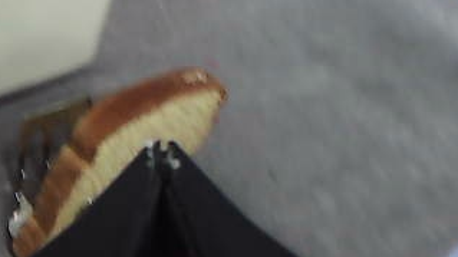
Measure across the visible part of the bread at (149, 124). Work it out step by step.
Physical span ~ 12.1 cm
Edges: (36, 197), (218, 81)
Apparent span = sqrt((218 - 36)**2 + (197 - 81)**2) = 216 px
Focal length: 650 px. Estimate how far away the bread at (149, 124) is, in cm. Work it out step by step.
Depth = focal length * physical span / apparent span = 650 * 12.1 / 216 = 36.4 cm
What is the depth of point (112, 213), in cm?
9.8
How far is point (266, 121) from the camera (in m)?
0.569
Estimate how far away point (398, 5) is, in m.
0.825
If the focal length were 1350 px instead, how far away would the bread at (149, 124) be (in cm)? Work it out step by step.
Depth = focal length * physical span / apparent span = 1350 * 12.1 / 216 = 75.6 cm
